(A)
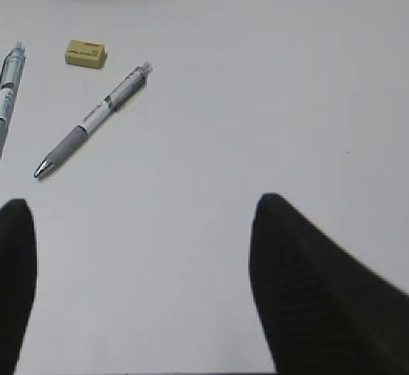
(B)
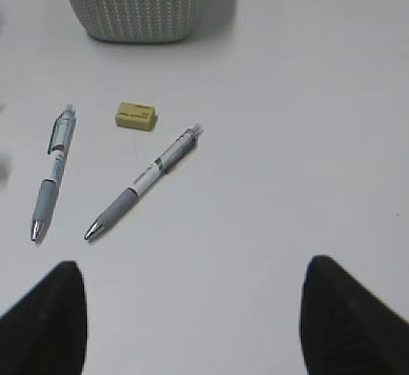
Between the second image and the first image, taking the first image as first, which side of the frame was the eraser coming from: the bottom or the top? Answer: the top
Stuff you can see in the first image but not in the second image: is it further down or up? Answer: down
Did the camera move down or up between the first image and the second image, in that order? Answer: up
